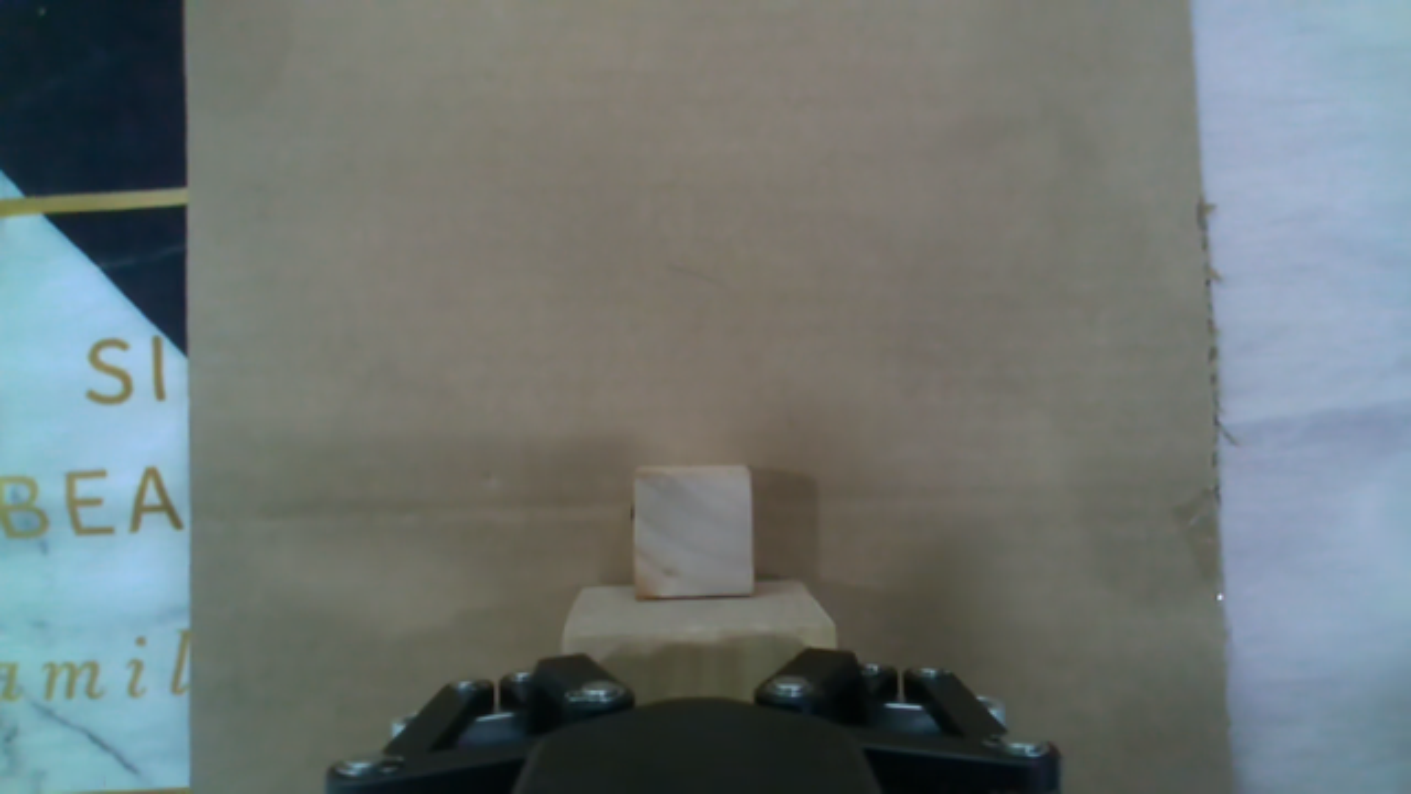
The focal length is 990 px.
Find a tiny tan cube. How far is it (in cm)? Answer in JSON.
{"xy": [695, 532], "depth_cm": 21.2}
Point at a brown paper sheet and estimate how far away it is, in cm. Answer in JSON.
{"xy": [660, 263], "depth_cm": 28.2}
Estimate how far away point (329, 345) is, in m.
0.28
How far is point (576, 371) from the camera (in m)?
0.28
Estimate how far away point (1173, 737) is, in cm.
28.2
